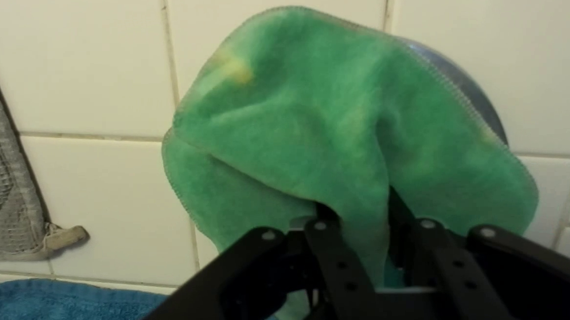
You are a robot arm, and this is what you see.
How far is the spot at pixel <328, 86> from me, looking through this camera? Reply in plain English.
0.146 m.
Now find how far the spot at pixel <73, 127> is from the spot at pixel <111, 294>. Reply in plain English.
Roughly 0.126 m.
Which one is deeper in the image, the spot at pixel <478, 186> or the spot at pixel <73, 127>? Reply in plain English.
The farther one is the spot at pixel <73, 127>.
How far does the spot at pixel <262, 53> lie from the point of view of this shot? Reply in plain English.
0.138 m from the camera.
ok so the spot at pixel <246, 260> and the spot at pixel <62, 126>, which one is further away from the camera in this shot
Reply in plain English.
I'd go with the spot at pixel <62, 126>.
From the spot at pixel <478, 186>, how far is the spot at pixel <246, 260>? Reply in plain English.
Best guess: 0.113 m.
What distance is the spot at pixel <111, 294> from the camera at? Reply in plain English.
It's about 0.260 m away.
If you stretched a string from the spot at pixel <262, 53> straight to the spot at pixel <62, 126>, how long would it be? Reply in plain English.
Roughly 0.148 m in a straight line.
